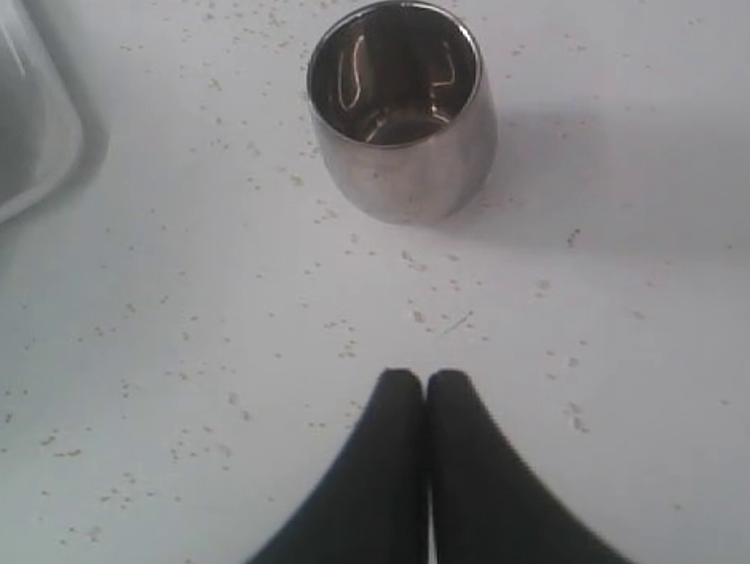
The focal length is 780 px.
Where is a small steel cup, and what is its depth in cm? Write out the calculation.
Location: (399, 90)
Opposite edges: (378, 4), (428, 222)
Size in the image = √((428 - 378)² + (222 - 4)²) = 224 px
Physical size ≈ 9.4 cm
Distance from the camera = focal length × physical size / size in the image = 780 × 9.4 / 224 = 32.7 cm
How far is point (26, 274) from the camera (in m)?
0.368
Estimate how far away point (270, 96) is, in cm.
40.2
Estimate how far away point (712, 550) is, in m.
0.287
